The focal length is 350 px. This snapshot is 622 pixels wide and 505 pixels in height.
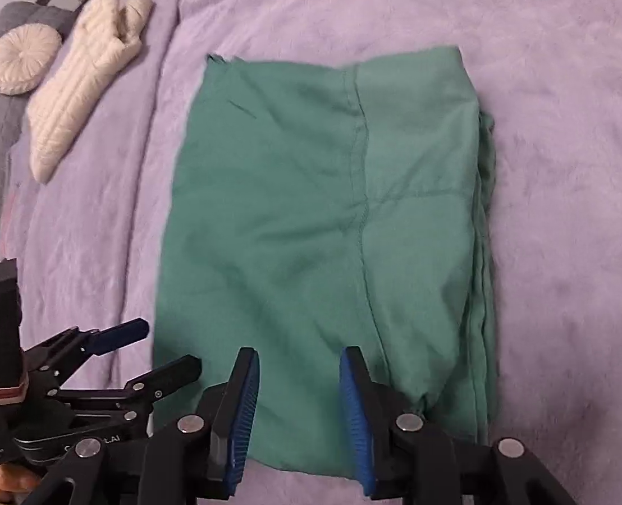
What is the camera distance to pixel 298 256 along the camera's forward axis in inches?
7.85

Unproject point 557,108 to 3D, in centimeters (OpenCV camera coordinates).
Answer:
(16.5, -9.9, 17.3)

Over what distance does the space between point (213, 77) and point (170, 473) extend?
1.033ft

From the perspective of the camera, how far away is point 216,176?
251 mm

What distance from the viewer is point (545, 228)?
0.550ft

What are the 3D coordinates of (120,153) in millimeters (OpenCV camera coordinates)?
(-278, -150, 438)

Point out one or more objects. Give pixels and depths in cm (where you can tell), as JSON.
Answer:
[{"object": "cream quilted jacket", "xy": [82, 80], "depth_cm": 44.7}, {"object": "lilac plush blanket", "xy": [588, 114]}, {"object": "round cushion", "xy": [22, 60]}]

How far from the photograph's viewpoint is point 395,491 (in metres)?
0.063

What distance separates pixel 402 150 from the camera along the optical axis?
0.183 m

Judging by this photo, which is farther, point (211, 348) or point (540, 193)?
point (211, 348)

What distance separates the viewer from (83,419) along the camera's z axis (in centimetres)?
13.7

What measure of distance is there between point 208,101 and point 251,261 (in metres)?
0.160

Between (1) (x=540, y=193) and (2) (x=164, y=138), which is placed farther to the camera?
(2) (x=164, y=138)

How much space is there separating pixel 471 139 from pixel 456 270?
7.0 cm

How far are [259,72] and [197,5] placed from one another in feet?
1.111

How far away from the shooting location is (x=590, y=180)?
15.5 centimetres

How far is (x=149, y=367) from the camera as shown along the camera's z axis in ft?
1.070

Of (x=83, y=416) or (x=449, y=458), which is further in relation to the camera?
(x=83, y=416)
